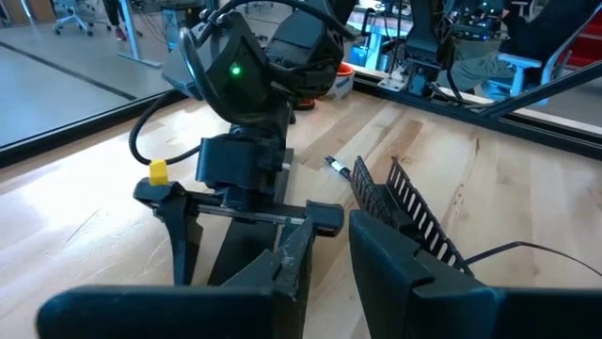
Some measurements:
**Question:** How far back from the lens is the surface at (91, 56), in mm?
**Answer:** The surface at (91, 56) sits 3231 mm from the camera.

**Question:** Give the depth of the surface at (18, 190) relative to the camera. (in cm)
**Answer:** In camera coordinates, the surface at (18, 190) has a depth of 34.5 cm.

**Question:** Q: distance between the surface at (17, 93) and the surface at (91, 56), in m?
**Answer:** The distance separating the surface at (17, 93) and the surface at (91, 56) is roughly 0.999 m.

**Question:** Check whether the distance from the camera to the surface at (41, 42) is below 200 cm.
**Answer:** No.

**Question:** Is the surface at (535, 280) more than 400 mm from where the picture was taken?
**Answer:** No.

